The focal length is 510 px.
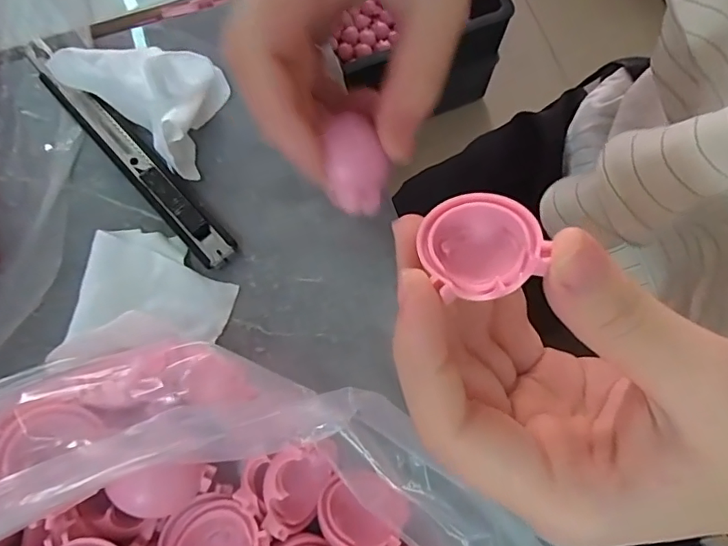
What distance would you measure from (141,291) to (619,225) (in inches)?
7.93

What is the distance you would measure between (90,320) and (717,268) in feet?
0.89

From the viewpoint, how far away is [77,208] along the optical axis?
211 mm

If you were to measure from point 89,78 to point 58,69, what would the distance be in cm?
1.2

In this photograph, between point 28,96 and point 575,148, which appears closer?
point 28,96

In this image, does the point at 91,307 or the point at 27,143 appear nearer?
the point at 91,307

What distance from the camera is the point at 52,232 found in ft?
0.68

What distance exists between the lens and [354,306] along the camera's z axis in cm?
20.3

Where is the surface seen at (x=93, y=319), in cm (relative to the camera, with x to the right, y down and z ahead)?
(-10.2, 1.8, 19.3)

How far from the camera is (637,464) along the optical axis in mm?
124

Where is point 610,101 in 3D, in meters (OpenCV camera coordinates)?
(0.173, -0.121, 0.360)

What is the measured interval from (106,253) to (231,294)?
0.164ft

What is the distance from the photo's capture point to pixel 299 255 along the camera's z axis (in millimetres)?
207

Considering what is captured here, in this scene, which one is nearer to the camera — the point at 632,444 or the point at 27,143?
the point at 632,444

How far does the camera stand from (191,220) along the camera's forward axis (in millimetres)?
199

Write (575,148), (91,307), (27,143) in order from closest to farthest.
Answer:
(91,307)
(27,143)
(575,148)

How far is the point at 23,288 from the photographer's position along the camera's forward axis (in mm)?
198

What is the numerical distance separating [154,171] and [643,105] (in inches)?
12.05

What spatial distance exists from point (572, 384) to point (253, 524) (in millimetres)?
108

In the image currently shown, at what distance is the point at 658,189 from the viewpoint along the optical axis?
202mm

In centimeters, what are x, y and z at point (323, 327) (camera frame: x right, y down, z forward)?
(-1.6, 2.1, 19.9)

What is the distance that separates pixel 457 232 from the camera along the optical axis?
0.14 m

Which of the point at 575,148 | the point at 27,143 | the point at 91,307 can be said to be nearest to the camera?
the point at 91,307
